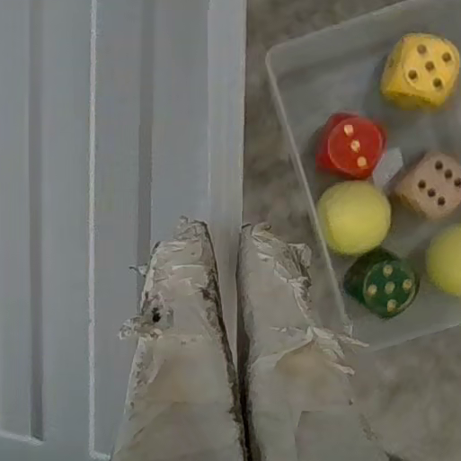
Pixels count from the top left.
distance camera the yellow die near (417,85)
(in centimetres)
About 48.9 centimetres
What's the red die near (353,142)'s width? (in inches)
About 2.1 inches
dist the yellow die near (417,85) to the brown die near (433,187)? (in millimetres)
About 87 millimetres
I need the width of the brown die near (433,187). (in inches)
About 2.1 inches
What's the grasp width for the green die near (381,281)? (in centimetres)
About 6.0 centimetres
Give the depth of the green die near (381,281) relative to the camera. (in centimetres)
About 51.2 centimetres
